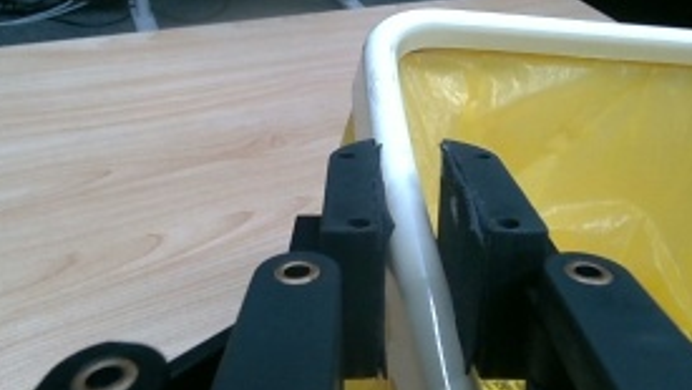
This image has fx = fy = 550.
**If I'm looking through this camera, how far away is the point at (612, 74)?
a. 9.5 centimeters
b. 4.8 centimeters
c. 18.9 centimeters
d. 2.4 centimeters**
c. 18.9 centimeters

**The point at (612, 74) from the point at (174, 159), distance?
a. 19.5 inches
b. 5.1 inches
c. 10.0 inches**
c. 10.0 inches

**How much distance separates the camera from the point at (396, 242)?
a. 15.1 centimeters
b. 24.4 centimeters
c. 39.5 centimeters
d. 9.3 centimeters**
d. 9.3 centimeters

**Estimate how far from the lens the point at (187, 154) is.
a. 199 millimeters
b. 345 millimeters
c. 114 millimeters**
b. 345 millimeters

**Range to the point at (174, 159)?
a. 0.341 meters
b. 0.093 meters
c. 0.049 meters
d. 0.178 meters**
a. 0.341 meters

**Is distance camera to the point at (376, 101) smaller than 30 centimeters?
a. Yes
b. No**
a. Yes

